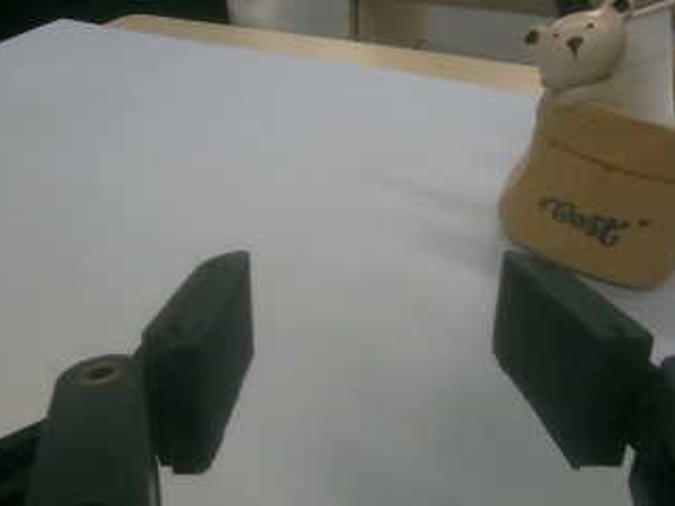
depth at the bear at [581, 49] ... 15.1cm.
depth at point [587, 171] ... 17.3cm.
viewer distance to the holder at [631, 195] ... 16.7cm.
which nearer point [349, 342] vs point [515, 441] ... Point [515, 441].
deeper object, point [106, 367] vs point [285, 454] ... Point [285, 454].
